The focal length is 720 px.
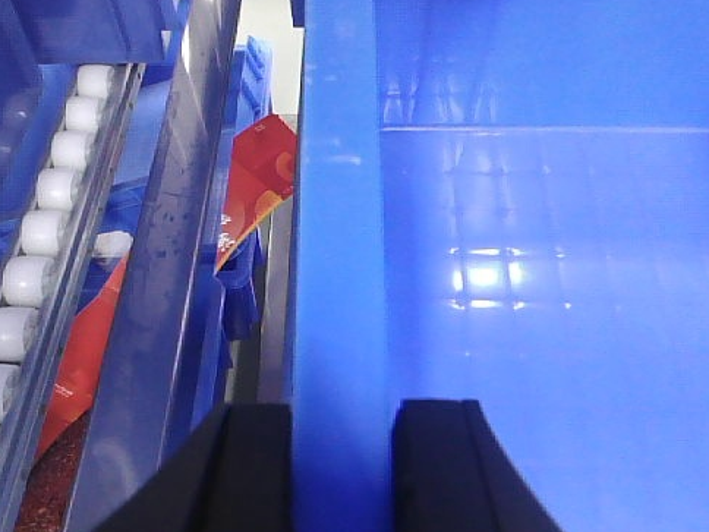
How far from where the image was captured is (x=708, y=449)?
27.8 centimetres

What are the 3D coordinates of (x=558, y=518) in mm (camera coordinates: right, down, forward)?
(72, 89, 262)

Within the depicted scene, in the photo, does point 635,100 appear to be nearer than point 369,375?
No

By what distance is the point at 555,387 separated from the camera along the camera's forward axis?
0.285 m

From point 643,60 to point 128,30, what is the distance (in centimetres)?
36.4

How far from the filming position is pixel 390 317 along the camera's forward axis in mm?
295

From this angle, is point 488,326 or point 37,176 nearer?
point 488,326

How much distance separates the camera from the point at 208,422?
10.4 centimetres

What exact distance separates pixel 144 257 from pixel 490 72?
0.652 ft

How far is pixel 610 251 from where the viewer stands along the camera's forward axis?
0.313 meters

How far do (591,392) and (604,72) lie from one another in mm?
134

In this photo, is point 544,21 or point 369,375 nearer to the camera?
point 369,375

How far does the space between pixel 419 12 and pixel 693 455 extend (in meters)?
0.196

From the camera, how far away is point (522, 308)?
0.985 ft

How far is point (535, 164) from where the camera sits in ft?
1.089

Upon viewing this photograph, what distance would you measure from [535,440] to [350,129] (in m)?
0.164

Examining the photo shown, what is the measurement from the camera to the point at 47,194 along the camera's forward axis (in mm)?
471

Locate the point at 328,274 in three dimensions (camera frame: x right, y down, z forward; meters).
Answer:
(-0.005, 0.002, 0.132)

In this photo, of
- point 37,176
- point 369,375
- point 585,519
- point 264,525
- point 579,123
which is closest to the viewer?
point 264,525

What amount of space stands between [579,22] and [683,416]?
15.7 centimetres

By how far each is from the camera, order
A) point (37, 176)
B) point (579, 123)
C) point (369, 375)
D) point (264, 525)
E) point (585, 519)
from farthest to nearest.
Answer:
point (37, 176) > point (579, 123) > point (585, 519) > point (369, 375) > point (264, 525)

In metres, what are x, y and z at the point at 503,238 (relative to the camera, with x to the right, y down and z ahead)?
(0.064, -0.012, 0.314)

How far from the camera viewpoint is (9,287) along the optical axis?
1.395 feet
